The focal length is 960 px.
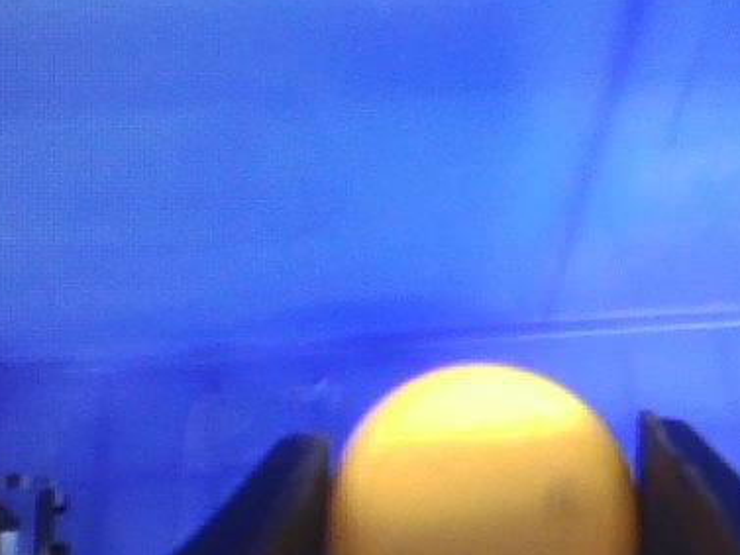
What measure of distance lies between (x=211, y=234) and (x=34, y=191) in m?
0.024

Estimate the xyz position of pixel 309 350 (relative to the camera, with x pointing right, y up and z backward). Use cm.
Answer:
(-1.1, -1.4, -18.7)

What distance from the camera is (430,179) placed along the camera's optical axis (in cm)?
12.8

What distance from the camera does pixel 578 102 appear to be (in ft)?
0.374

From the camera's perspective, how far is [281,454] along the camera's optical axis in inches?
4.51

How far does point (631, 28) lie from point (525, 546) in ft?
0.192

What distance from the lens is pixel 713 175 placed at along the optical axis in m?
0.133

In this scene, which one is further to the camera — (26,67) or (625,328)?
(625,328)

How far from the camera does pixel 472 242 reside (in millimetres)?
146

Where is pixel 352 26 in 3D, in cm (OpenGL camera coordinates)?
(-0.2, 2.6, -10.0)

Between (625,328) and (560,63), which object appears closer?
(560,63)

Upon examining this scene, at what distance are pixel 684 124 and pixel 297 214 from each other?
0.177 feet

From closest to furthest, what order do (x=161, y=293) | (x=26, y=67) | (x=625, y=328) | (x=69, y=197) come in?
(x=26, y=67) → (x=69, y=197) → (x=161, y=293) → (x=625, y=328)

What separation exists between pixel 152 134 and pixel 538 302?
83mm

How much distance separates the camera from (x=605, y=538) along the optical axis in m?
0.109

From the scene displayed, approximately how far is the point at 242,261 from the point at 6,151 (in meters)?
0.039

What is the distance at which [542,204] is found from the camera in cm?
13.8

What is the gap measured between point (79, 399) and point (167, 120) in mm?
93

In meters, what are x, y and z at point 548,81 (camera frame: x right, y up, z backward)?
(0.021, 0.023, -0.110)

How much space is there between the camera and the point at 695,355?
0.628ft

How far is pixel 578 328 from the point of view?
0.193m

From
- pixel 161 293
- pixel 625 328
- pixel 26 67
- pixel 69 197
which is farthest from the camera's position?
pixel 625 328

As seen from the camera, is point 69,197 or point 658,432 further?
point 69,197
